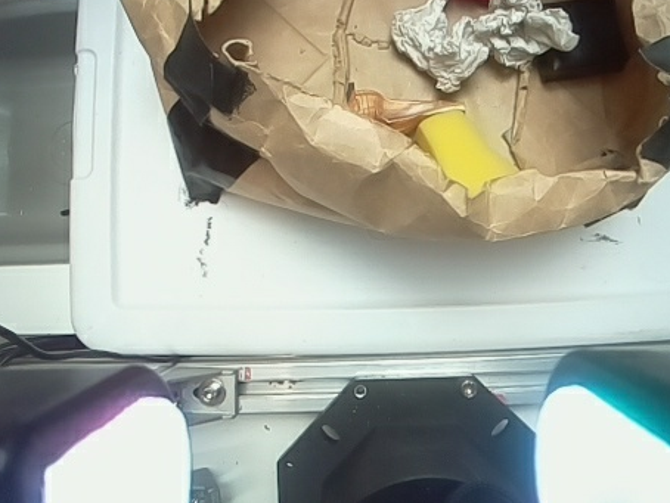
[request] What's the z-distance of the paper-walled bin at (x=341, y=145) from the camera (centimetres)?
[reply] 17.3
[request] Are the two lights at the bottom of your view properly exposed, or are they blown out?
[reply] They are blown out to almost pure white.
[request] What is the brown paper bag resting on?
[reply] A white plastic surface
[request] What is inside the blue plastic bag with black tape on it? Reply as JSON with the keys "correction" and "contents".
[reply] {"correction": "The bag is brown paper, not blue plastic.", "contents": ["yellow block", "orange-brown shell-like object", "crumpled silvery-white material", "dark object"]}
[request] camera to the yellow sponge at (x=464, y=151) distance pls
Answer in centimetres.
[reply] 26.1
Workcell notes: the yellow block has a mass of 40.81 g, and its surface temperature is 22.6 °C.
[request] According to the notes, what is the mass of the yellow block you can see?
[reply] The notes give the yellow block's mass as 40.81 g.
